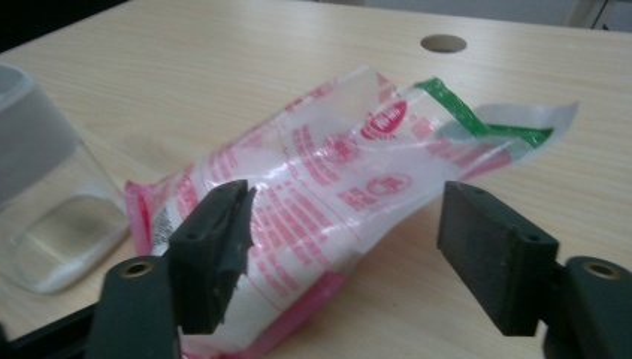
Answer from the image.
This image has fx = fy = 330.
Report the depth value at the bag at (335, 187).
0.155 m

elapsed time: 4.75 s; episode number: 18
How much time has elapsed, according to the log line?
The elapsed time is 4.75 s.

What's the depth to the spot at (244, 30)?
0.440 m

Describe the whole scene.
A crumpled plastic packet with pink and white printing and a green strip near one end lies on a light wood-patterned table. A clear container stands at the left edge, and there is a round hole in the tabletop toward the back. Two dark gripper fingers reach in from the bottom of the view.

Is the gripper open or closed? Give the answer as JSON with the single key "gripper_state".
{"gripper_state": "open"}

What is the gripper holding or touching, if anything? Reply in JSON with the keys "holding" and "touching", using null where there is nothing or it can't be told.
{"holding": null, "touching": null}

